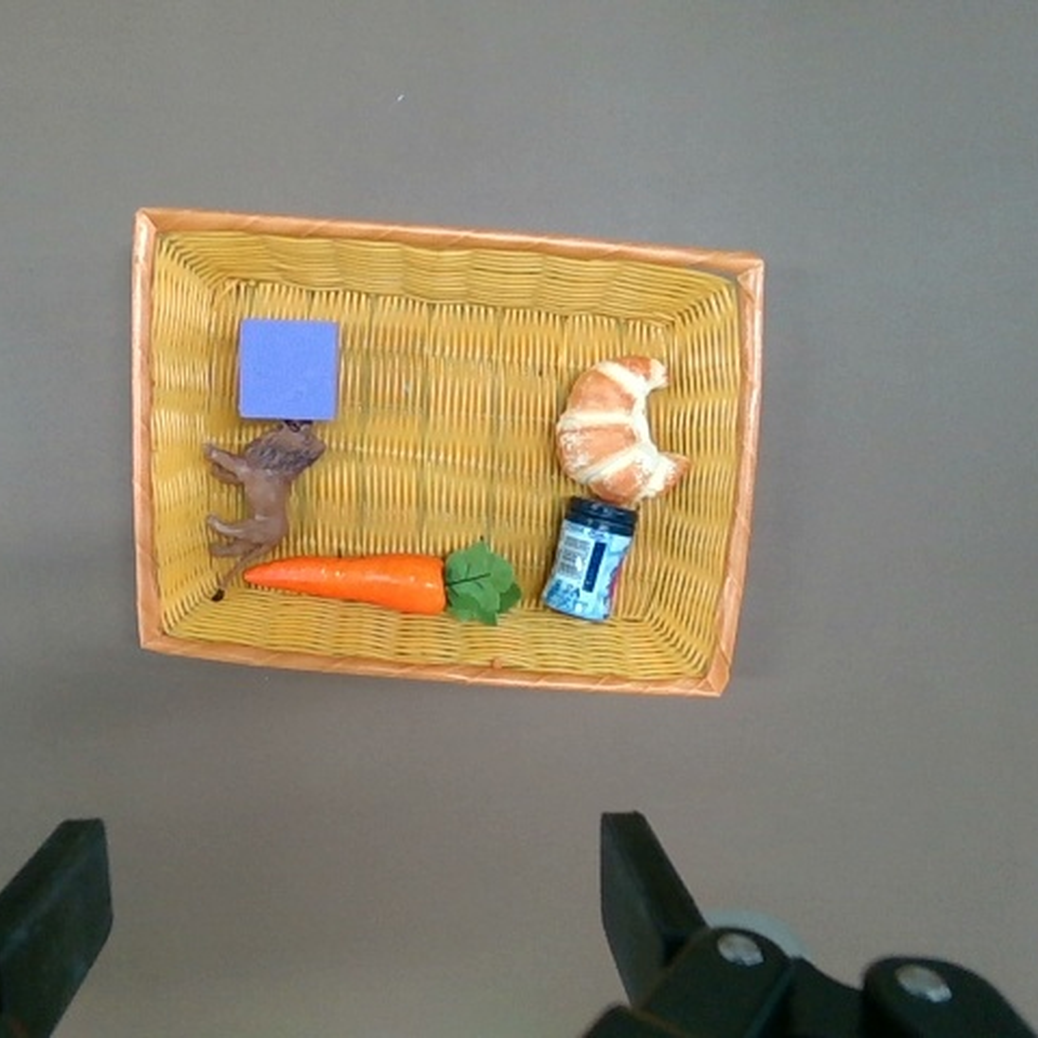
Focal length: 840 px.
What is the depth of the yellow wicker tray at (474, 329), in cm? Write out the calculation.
Physical size: about 39.1 cm
Edge pixels: (135, 432), (754, 477)
Size in pixels = sqrt((754 - 135)^2 + (477 - 432)^2) = 621 px
Depth = focal length * physical size / size in pixels = 840 * 39.1 / 621 = 52.9 cm
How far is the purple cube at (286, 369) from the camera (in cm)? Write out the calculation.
Physical size: about 6.0 cm
Edge pixels: (238, 368), (336, 371)
Size in pixels = sqrt((336 - 238)^2 + (371 - 368)^2) = 98 px
Depth = focal length * physical size / size in pixels = 840 * 6.0 / 98 = 51.4 cm
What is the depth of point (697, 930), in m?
0.113
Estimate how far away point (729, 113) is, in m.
0.552
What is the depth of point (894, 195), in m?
0.558
